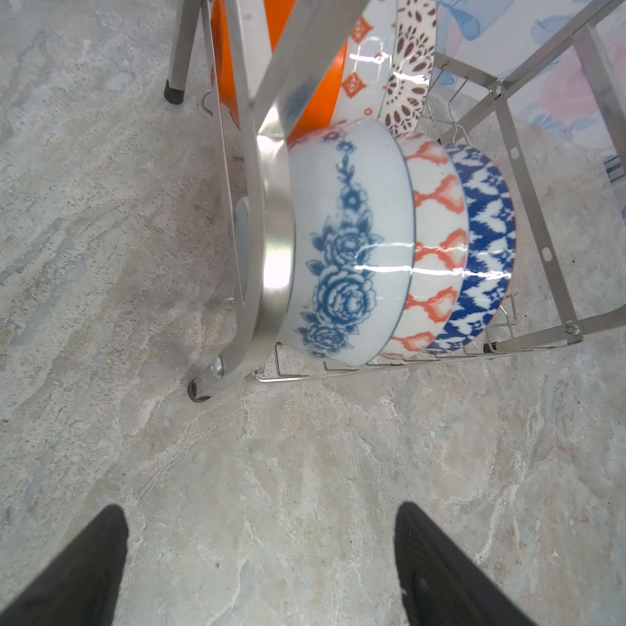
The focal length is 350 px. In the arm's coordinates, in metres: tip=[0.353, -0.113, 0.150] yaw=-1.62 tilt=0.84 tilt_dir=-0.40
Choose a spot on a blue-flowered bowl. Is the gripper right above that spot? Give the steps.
Blue-flowered bowl: at (486, 192)
Where the gripper would land: (174, 477)
Gap right in the image ≈ 0.111 m
Gap up in the image ≈ 0.123 m
Image right, in the arm's axes = (cos(yaw), sin(yaw)) = (cos(-1.62), sin(-1.62)) = (-0.049, -0.999)
Image up, in the arm's axes = (-sin(yaw), cos(yaw)) = (0.999, -0.049)
Move = gap right * image right + gap up * image up = 0.111 * (-0.049, -0.999) + 0.123 * (0.999, -0.049) = (0.117, -0.117) m
Target = tip + move = (0.353, -0.113) + (0.117, -0.117) = (0.470, -0.230) m
Distance to move = sqrt(0.117^2 + (-0.117)^2) = 0.165 m
Lined up (within 0.02 m)? 0.165 >= 0.02, so no
